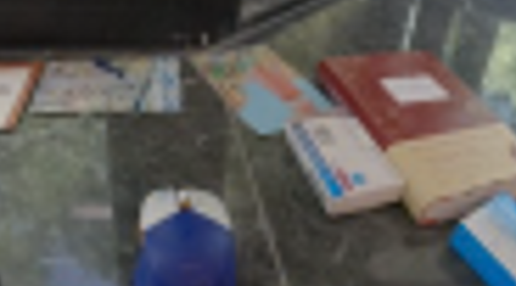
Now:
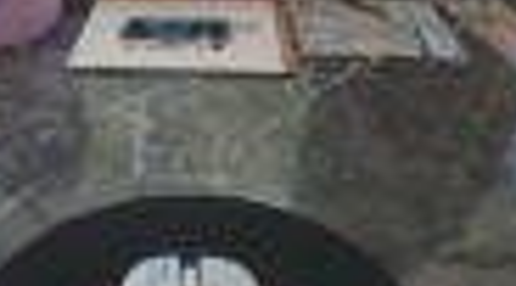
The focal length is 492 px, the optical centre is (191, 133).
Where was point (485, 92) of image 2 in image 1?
[173, 139]
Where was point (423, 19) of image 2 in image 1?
[160, 75]
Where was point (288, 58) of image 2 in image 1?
[12, 117]
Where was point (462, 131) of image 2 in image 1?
[124, 174]
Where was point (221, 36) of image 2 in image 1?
out of view
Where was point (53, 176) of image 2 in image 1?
out of view
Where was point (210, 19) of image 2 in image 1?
out of view
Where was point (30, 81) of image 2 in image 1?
out of view
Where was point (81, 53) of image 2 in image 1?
out of view
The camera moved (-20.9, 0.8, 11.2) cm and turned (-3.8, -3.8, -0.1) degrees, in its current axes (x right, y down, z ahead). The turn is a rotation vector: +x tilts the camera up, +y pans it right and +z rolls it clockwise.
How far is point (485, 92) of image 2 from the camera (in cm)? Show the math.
In image 1: (173, 139)
Lens distortion: too large to triangulate
Depth by eye ≈ 32.5 cm
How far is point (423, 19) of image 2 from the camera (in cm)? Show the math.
In image 1: (160, 75)
Lens distortion: too large to triangulate
Depth by eye ≈ 40.4 cm
